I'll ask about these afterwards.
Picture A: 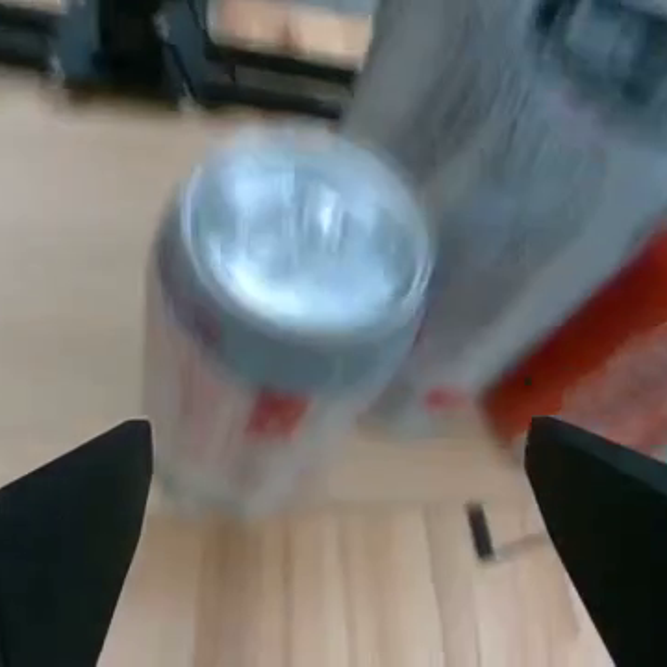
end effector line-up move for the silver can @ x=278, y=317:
Left 13 mm and up 16 mm.
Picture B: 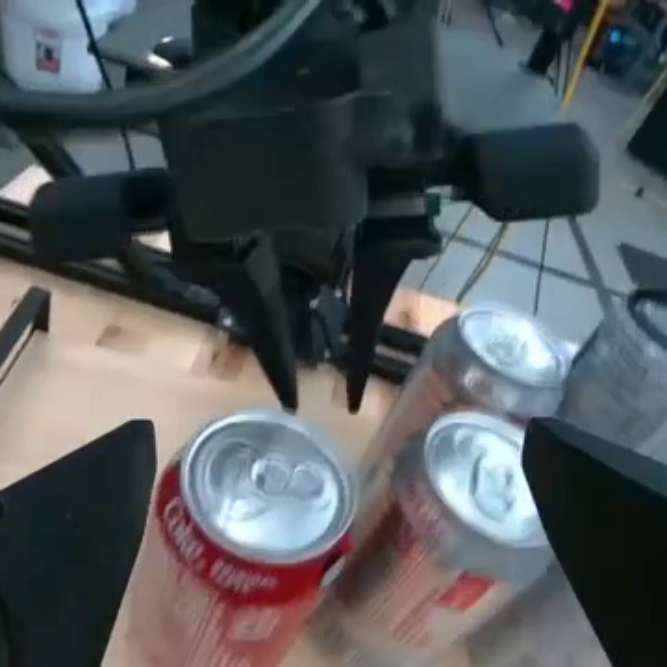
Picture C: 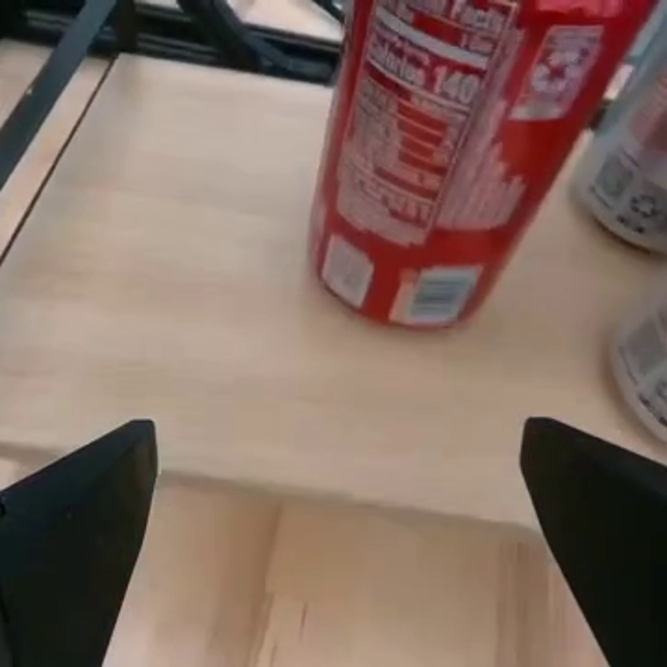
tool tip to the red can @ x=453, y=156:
82 mm.
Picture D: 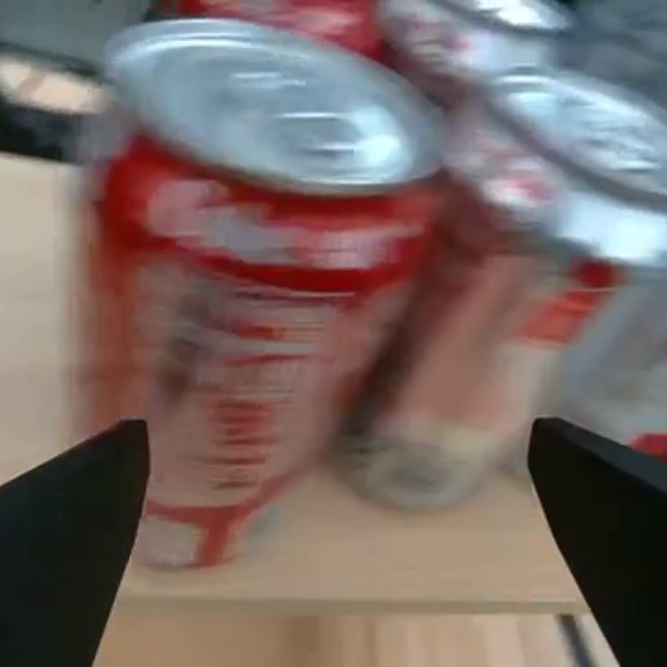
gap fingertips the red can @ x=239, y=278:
35 mm.
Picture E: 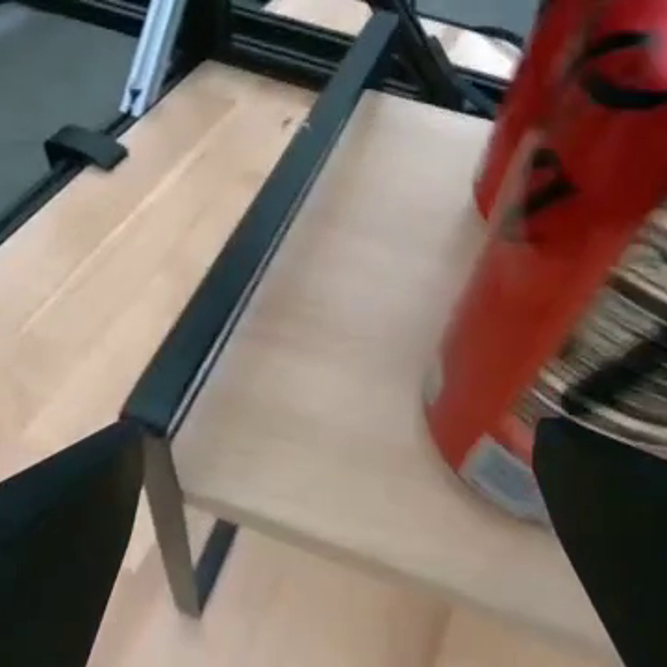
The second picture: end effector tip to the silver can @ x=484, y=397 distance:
159 mm.
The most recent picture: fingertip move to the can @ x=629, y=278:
Right 44 mm, up 30 mm and back 2 mm.
